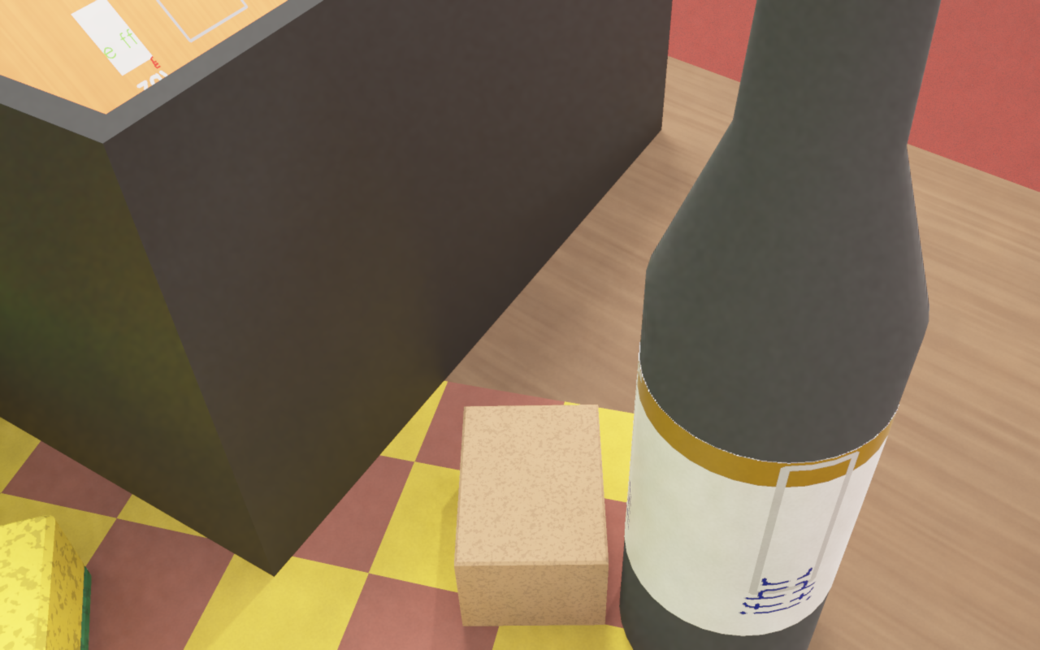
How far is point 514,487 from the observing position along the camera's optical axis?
297 millimetres

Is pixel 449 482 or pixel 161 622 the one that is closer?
pixel 161 622

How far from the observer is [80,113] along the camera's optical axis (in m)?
0.21

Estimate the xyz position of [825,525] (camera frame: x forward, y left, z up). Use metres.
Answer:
(0.226, -0.071, -0.047)

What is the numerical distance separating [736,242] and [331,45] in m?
0.13

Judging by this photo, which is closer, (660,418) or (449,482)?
(660,418)

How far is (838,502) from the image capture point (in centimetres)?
22.1

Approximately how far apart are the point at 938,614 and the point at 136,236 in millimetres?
259

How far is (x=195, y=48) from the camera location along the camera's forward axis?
1.185 ft

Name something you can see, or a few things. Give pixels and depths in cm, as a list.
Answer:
- box (531, 517): 29.0 cm

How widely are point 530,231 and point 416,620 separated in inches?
6.58

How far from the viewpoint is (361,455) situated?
0.34 metres

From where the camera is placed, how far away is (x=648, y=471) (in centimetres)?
23.6

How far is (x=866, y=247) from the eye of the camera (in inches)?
6.98

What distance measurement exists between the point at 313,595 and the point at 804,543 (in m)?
0.16

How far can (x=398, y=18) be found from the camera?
0.896 ft

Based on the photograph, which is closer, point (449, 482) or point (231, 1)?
point (449, 482)

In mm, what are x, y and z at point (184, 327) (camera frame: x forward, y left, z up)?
(241, 83, -1)
